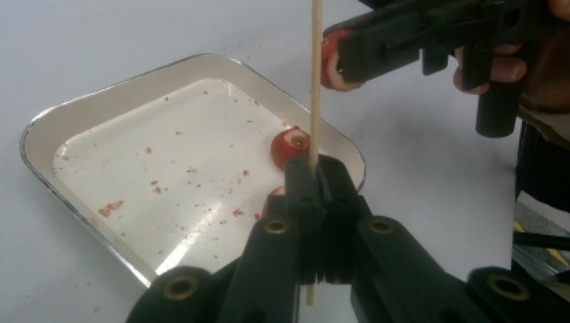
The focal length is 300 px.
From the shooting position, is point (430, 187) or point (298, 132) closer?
point (298, 132)

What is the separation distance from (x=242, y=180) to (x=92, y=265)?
0.278 ft

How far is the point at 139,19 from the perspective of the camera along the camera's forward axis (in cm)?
25.5

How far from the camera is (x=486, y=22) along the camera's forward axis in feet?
0.434

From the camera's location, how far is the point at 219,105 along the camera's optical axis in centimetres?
21.5

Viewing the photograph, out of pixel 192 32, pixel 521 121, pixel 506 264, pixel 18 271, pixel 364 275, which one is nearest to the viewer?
pixel 364 275

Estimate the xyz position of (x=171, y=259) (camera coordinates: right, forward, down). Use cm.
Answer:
(-5.4, 13.9, 4.6)

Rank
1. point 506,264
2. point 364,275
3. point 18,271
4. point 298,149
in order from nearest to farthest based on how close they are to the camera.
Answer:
point 364,275
point 18,271
point 298,149
point 506,264

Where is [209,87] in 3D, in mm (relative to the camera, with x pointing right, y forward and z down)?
(-57, 223, -56)

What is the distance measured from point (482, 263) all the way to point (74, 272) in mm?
241

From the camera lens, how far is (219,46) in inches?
10.54

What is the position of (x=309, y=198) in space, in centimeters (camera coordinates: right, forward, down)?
(0.7, 8.3, 1.0)

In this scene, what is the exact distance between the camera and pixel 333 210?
79 millimetres

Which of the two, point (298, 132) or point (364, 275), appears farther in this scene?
point (298, 132)

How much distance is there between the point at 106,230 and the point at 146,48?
0.157 m

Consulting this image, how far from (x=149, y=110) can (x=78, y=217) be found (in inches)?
3.48

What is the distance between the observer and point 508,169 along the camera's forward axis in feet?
0.944

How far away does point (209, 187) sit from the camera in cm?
16.9

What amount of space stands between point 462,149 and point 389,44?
198 millimetres

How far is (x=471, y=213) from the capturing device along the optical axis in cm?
23.3

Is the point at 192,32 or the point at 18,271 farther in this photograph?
the point at 192,32

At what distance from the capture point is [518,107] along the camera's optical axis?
213 mm

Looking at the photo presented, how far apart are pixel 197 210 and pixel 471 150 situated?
0.266 metres
